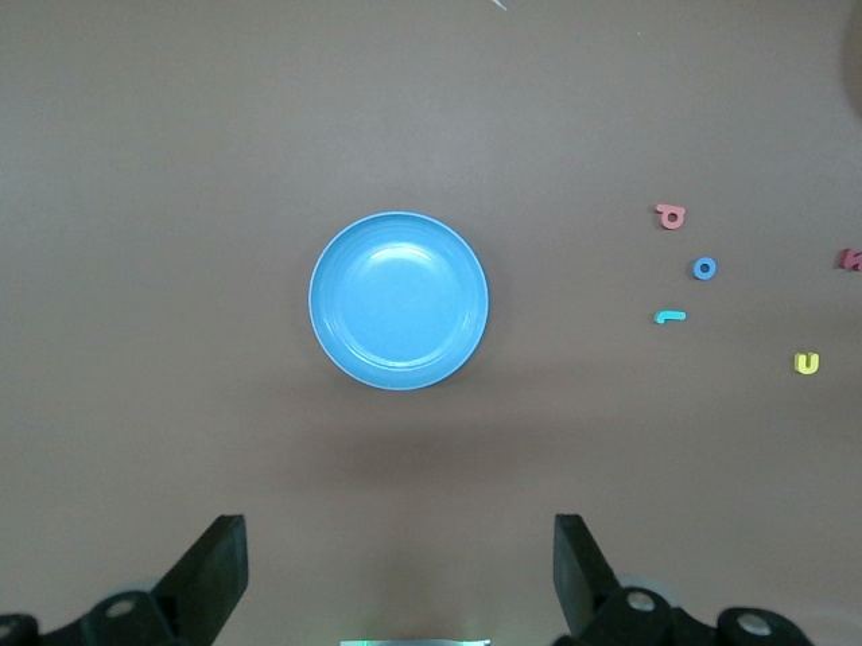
the blue plate width estimate - 199 mm.
